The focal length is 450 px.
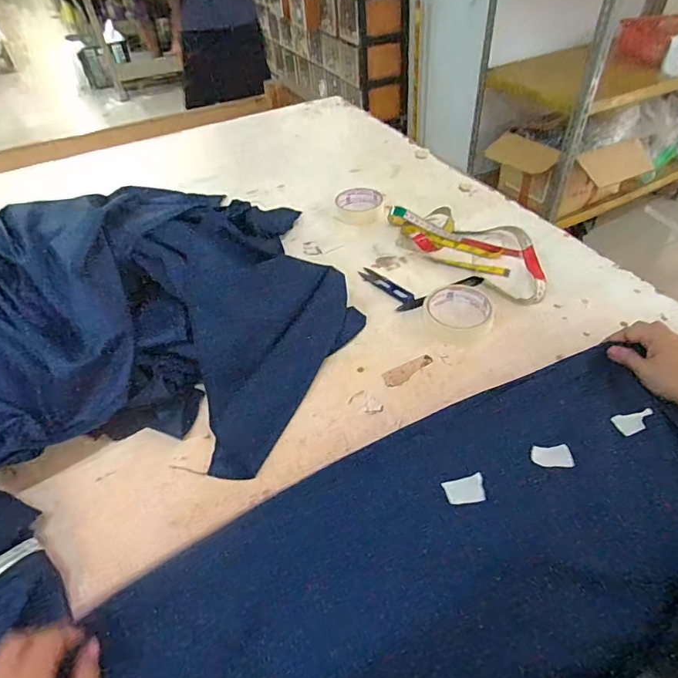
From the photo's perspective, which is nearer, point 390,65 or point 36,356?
point 36,356

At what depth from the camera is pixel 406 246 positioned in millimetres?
691

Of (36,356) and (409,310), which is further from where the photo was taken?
(409,310)

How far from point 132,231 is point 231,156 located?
1.810ft

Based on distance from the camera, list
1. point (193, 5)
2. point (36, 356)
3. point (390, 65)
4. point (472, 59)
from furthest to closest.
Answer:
1. point (390, 65)
2. point (472, 59)
3. point (193, 5)
4. point (36, 356)

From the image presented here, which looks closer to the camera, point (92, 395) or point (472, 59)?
point (92, 395)

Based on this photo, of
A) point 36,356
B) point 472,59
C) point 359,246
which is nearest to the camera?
point 36,356

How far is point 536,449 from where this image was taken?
40.4 cm

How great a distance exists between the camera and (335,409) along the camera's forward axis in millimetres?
499

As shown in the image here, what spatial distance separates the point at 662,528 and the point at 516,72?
1747 millimetres

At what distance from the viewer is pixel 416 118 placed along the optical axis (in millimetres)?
2252

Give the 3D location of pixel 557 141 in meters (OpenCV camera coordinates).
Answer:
(0.810, -0.727, 1.610)

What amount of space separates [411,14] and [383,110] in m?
0.477

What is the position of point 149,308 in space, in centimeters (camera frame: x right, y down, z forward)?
(-19.8, -3.1, 49.7)

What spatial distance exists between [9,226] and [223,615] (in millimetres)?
464

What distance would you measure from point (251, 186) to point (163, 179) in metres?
0.179

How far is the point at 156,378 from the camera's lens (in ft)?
1.623

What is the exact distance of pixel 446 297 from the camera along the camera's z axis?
0.599m

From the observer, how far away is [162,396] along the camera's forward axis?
500 mm

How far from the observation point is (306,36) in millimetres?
2392

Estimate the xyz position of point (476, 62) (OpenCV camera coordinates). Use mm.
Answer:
(550, -1093, 1761)

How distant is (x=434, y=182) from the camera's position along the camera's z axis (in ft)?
2.715

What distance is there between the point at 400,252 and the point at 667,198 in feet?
6.095
